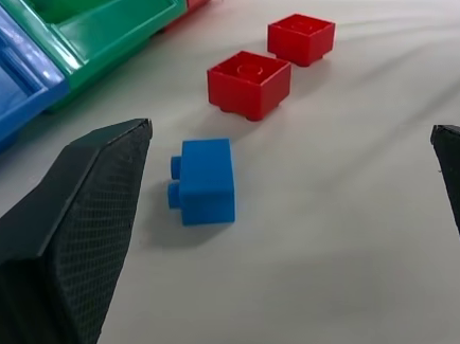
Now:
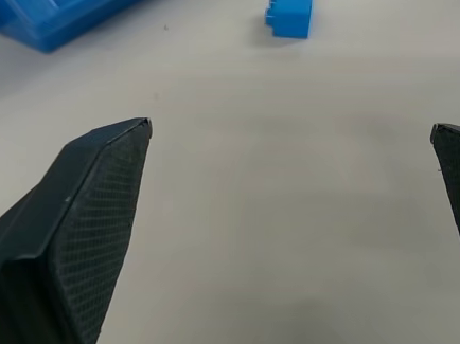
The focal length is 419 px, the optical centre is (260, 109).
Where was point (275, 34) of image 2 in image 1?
[186, 222]
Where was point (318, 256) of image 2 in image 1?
out of view
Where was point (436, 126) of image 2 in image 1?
on the gripper
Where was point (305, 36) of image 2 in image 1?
[231, 219]
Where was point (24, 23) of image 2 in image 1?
out of view
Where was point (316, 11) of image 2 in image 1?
[236, 166]
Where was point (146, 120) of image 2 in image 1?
on the gripper
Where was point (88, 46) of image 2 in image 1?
out of view
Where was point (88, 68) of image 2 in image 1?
out of view
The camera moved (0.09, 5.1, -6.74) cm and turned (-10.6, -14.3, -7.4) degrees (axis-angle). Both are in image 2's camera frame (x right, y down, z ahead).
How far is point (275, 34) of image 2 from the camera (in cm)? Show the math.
Same point in image 1: (186, 222)
Lens distortion: small
With the camera's turn undone = (186, 222) rotated by (10.6, 14.3, 7.4) degrees = (284, 137)
Shift in y = 137 − 34 = 103 px
Pixels from centre = 137 − 109 = 28 px
Depth = (focal length × move down − pixels from centre × move ahead) / shift = (419 × 5.1 − 28 × (-6.74)) / 103 = (2136.9 − (-188.72)) / 103 = 2325.62 / 103 = 22.6 cm
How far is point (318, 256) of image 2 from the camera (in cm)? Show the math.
Same point in image 1: out of view, so can't triangulate
Depth ≈ 11.6 cm
